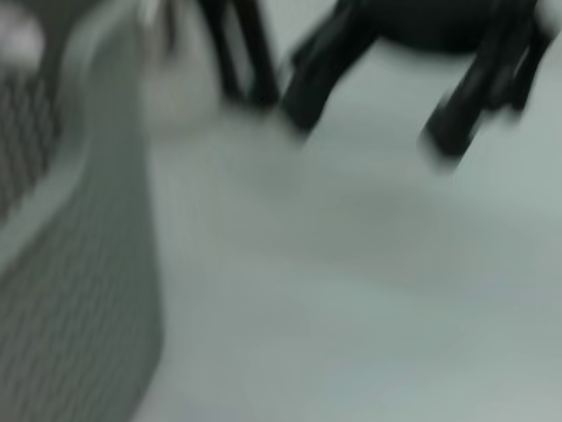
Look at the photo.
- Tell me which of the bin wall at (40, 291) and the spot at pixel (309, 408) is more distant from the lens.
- the spot at pixel (309, 408)
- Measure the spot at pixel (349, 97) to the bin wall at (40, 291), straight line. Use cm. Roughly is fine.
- 35 centimetres
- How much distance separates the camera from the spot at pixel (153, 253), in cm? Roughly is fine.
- 36 centimetres
